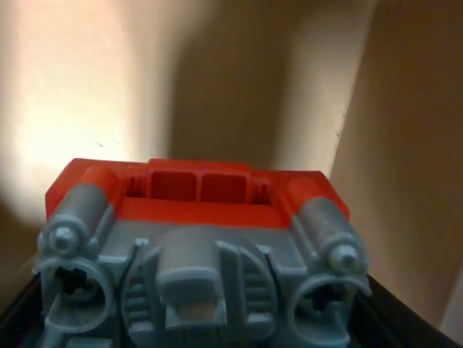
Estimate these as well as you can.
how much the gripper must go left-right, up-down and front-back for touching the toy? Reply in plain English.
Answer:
Go 0.003 metres to the right, 0.028 metres up and 0.022 metres back.
